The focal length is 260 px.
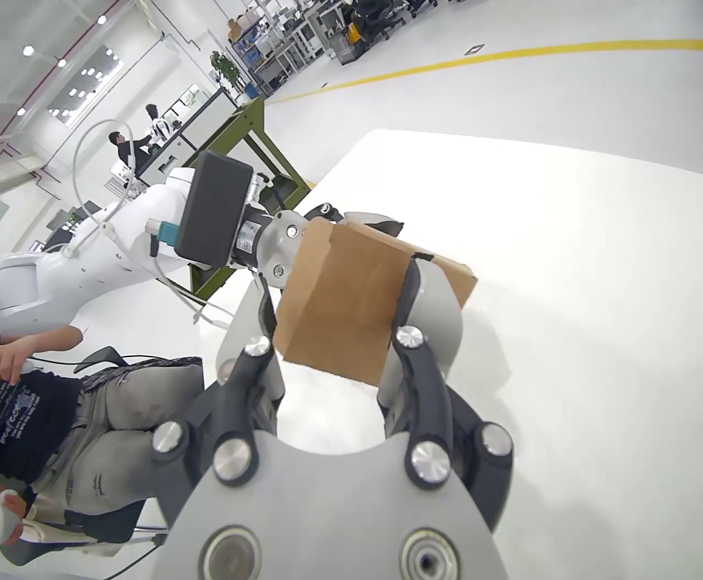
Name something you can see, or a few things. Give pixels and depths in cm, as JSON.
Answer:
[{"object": "carton", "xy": [341, 291], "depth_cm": 13.6}, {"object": "table", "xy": [576, 230], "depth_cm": 22.6}]

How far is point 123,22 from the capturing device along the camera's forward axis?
13.992ft

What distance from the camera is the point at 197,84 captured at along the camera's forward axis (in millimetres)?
5033

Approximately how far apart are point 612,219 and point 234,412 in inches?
12.64

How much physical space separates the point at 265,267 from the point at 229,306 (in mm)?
384

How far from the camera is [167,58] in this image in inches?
184.79

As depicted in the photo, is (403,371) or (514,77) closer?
(403,371)

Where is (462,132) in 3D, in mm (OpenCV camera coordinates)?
(730, -855, 1444)

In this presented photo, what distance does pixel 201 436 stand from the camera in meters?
0.072

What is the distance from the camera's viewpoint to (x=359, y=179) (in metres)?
0.495

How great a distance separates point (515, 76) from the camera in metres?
1.424

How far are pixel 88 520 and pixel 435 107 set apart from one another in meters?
2.492

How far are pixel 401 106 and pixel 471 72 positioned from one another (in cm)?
53.7

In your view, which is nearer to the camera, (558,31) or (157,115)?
(558,31)

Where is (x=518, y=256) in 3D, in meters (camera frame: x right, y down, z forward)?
(0.180, -0.025, 0.249)

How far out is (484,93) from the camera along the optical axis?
59.46 inches

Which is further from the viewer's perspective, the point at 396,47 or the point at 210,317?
the point at 396,47

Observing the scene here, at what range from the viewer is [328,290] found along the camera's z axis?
135mm
